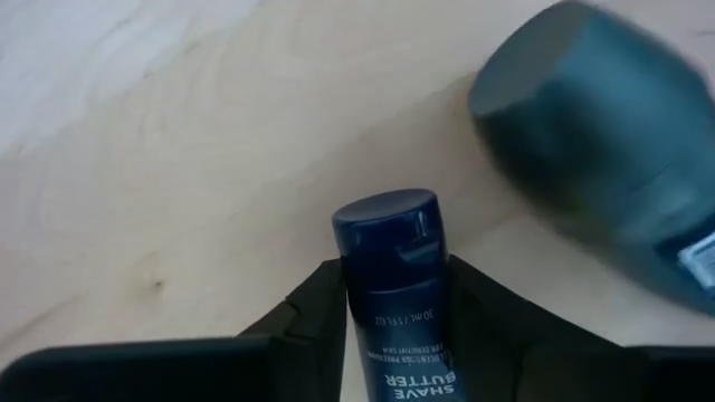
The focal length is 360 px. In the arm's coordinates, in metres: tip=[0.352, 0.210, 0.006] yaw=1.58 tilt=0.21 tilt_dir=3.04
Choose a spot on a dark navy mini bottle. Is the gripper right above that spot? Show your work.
Dark navy mini bottle: pixel (393, 292)
Spot straight below the gripper: (393, 267)
Error right in the picture ≈ -0.002 m
Error up in the picture ≈ 0.001 m
Picture right, in the arm's axes = (cos(yaw), sin(yaw)) = (cos(1.58), sin(1.58)) = (-0.009, 1.000)
Picture up, in the arm's axes = (-sin(yaw), cos(yaw)) = (-1.000, -0.009)
Move = error right × picture right + error up × picture up = -0.002 × (-0.009, 1.000) + 0.001 × (-1.000, -0.009) = (-0.001, -0.002) m
Target = tip + move = (0.352, 0.210) + (-0.001, -0.002) = (0.351, 0.208) m
Length of the move = √((-0.001)² + (-0.002)²) = 0.002 m
Lined up (within 0.02 m)? 0.002 < 0.02, so yes
